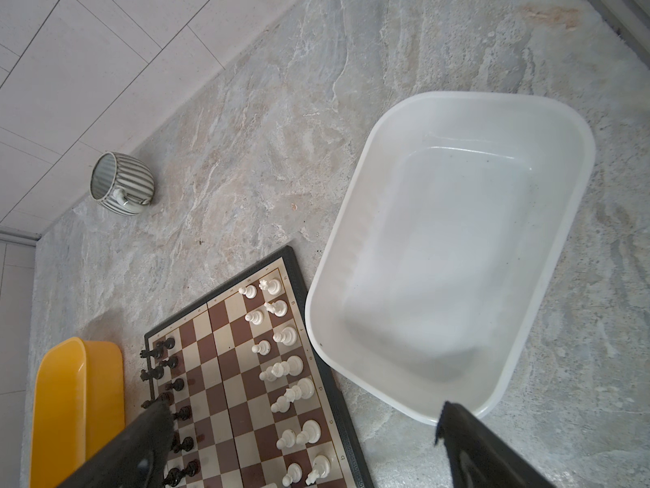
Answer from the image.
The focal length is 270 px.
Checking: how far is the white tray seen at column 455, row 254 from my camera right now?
0.278m.

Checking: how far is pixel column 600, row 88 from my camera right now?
0.270m.

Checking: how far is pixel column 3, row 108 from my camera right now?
0.456m.

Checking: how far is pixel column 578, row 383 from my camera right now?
0.224m.

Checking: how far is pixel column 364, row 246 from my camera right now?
0.316m.

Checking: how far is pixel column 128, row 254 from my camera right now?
0.505m.

